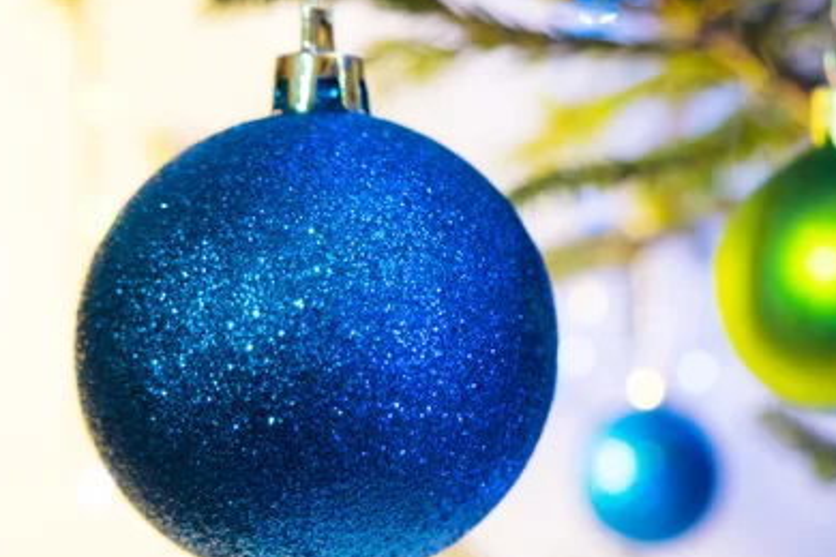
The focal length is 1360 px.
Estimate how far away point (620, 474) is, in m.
0.34
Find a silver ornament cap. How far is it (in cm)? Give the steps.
Location: (320, 71)
Opposite edges: (307, 7), (324, 110)
Size in pixels = √((324 − 307)² + (110 − 7)²) = 104 px
True size ≈ 1.5 cm
Depth = focal length × true size / size in pixels = 1360 × 1.5 / 104 = 19.6 cm
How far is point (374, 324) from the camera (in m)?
0.17
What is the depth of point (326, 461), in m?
0.17
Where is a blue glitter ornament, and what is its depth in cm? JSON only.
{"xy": [318, 345], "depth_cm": 17.0}
